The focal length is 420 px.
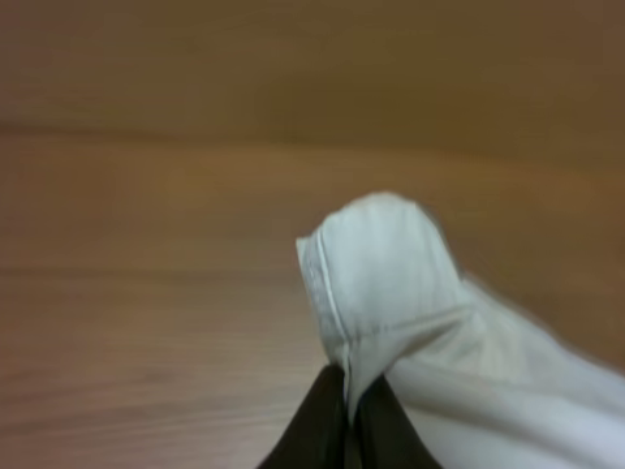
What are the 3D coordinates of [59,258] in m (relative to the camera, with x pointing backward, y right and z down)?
(-0.426, -0.242, 0.023)

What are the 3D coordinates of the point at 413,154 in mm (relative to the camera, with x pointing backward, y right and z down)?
(-476, 116, -92)

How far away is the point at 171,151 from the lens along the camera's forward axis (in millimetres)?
484

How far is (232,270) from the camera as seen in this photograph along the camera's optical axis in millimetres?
416

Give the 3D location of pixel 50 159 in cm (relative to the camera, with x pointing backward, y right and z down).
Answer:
(-48.1, -28.4, -8.1)

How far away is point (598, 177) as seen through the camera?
0.46 meters

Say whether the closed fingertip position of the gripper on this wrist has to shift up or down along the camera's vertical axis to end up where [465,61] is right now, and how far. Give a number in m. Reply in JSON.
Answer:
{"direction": "up", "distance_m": 0.188}

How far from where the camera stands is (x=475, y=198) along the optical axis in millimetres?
448

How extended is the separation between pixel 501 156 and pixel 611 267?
16.4 cm

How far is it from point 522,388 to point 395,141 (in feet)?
0.91

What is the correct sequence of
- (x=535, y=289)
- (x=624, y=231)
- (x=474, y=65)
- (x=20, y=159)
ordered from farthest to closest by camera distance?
(x=20, y=159) → (x=624, y=231) → (x=535, y=289) → (x=474, y=65)

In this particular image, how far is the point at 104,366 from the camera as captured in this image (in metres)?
0.38

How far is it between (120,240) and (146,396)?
155mm

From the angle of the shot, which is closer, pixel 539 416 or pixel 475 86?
pixel 539 416

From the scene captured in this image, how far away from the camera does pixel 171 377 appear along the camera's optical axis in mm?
371

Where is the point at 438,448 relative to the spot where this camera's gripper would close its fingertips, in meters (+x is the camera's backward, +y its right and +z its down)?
(-0.219, 0.088, 0.129)

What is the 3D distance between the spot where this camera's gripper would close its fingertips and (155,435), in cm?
31.6

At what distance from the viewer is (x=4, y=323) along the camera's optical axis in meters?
0.40

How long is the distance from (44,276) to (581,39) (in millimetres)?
525

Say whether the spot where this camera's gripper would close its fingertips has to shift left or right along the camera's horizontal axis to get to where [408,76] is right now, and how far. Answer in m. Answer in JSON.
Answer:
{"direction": "right", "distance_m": 0.081}

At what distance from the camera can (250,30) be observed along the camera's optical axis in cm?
35.6

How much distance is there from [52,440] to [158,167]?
269 millimetres

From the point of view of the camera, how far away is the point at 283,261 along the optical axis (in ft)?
1.38

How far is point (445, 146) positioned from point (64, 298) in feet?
1.35

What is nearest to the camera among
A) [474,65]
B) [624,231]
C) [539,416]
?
[539,416]

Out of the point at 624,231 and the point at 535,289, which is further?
the point at 624,231

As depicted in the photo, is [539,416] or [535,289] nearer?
[539,416]
